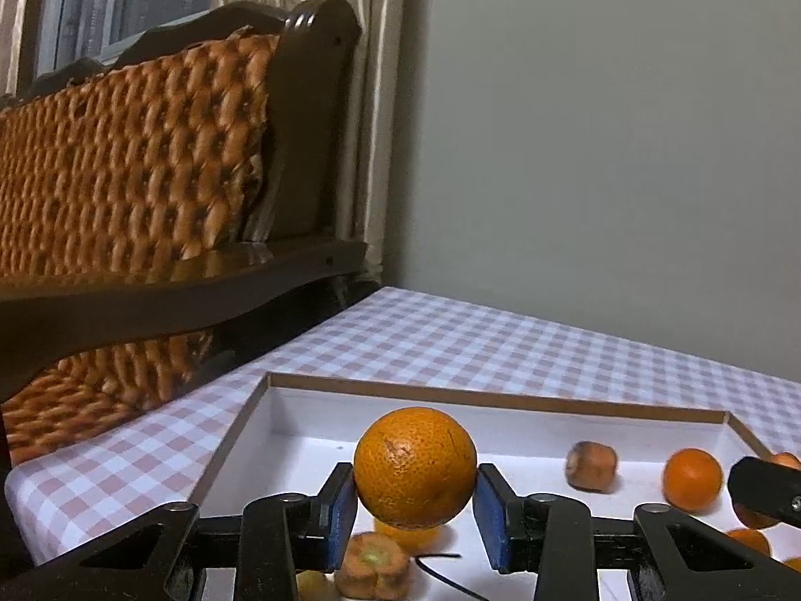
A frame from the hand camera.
**teleop here, will the orange at (x=414, y=464) fit between the pads at 20 mm open?
(A) No
(B) Yes**
(A)

**Would you say the white tray or the orange at (x=414, y=464) is farther from the camera?
(A) the white tray
(B) the orange**
(A)

**Work out how far the orange at (x=414, y=464) is from the white tray at (x=297, y=427).
(A) 94 mm
(B) 203 mm**
(B)

